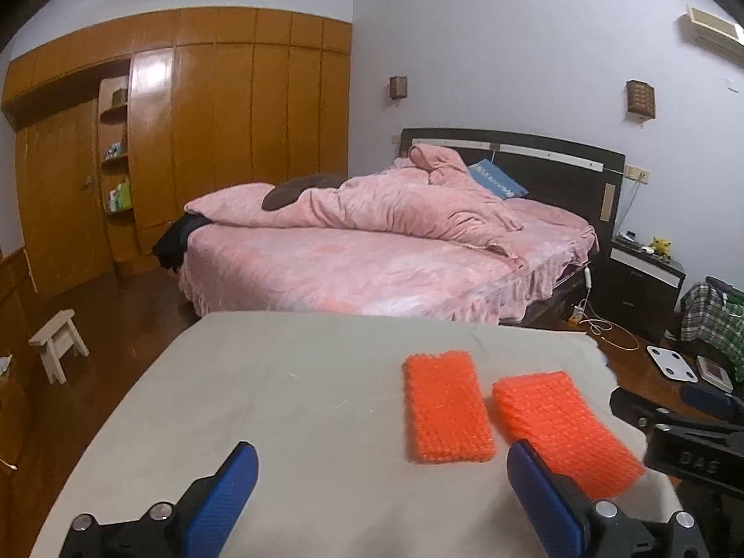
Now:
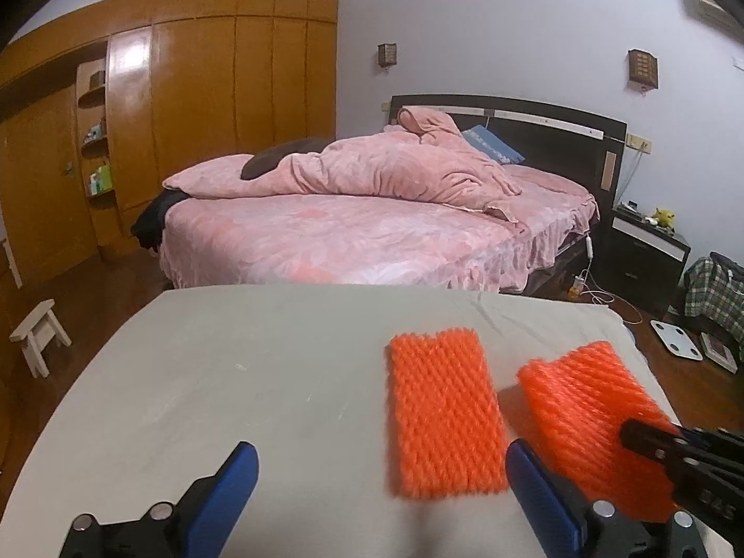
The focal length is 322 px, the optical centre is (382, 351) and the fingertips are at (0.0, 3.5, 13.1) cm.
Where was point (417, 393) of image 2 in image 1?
[426, 398]
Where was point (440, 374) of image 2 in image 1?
[444, 386]
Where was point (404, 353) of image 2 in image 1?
[417, 368]
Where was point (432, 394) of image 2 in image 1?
[437, 399]
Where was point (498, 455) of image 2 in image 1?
[492, 461]
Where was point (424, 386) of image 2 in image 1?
[431, 393]
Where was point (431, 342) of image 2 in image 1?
[437, 360]
